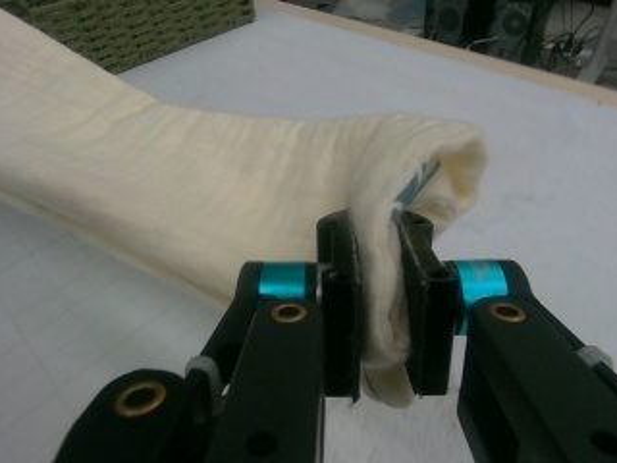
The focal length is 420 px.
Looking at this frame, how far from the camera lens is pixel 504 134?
12.13 inches

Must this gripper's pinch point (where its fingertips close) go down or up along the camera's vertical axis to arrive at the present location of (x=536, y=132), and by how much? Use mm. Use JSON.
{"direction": "up", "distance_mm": 81}

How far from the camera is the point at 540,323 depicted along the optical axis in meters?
0.063

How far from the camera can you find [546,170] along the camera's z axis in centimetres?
27.4

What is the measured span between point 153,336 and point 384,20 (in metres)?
2.478

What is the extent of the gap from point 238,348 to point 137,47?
0.450 metres

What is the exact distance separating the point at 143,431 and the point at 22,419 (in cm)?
18.2

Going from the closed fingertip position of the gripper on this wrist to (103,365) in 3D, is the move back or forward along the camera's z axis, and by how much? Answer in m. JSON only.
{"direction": "forward", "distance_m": 0.088}

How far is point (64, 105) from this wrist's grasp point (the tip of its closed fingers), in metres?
0.158

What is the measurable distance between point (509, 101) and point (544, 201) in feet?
0.414

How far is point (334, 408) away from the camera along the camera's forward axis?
0.176 meters

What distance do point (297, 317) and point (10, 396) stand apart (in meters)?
0.192

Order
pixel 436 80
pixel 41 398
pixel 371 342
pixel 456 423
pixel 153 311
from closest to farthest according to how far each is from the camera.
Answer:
1. pixel 371 342
2. pixel 456 423
3. pixel 41 398
4. pixel 153 311
5. pixel 436 80

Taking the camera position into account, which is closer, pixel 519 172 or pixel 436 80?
pixel 519 172

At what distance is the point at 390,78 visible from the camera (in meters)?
0.385

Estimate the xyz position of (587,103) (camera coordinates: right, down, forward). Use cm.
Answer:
(22.8, -10.5, 33.1)

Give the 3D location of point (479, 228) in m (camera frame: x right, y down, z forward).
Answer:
(0.100, -0.002, 0.242)

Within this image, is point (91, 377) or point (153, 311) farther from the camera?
point (153, 311)

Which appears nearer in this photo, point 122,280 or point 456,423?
point 456,423

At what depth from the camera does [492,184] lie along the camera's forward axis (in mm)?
268

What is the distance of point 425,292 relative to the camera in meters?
0.075

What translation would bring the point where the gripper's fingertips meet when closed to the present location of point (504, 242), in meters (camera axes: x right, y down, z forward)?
(0.097, 0.000, 0.121)

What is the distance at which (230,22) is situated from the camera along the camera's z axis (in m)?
0.494

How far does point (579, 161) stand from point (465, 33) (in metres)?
1.457

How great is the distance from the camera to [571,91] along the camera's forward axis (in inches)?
13.65

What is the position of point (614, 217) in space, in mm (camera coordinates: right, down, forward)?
(182, -9, 240)

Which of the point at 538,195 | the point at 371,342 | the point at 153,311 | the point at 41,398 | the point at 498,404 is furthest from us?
the point at 538,195
